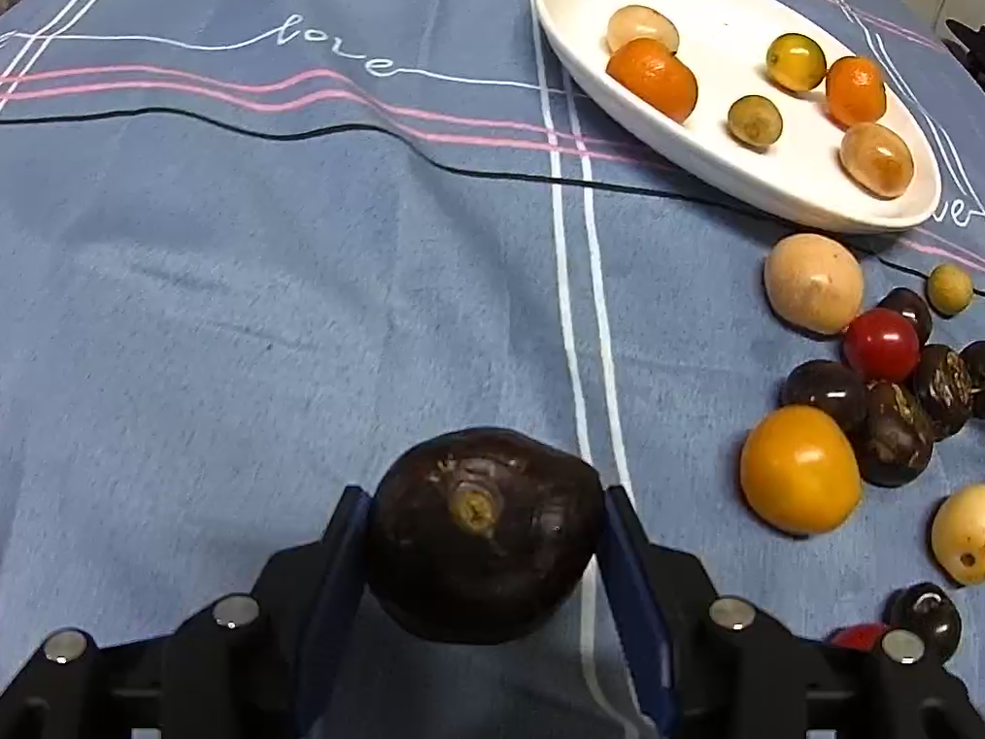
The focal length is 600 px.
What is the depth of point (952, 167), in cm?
32.0
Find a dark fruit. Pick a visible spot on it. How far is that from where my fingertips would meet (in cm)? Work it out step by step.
Where the fingertips would meet: pixel (480, 501), depth ≈ 13.1 cm
Dark fruit: pixel (484, 525), depth ≈ 10.4 cm
Ahead = object depth - fingertip depth = 10.4 - 13.1 = -2.7 cm
Right of the fingertips ≈ 0.1 cm
Down from the fingertips ≈ -0.2 cm
Total distance = sqrt(ahead^2 + right^2 + down^2) = sqrt((-2.7)^2 + 0.1^2 + (-0.2)^2) = 2.7 cm
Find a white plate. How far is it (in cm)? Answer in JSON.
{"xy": [727, 25], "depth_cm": 35.4}
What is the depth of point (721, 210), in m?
0.251
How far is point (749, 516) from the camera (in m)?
0.174
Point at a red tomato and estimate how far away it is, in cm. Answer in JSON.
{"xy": [878, 341], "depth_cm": 19.9}
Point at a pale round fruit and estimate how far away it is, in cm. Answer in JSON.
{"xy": [813, 280], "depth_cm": 20.6}
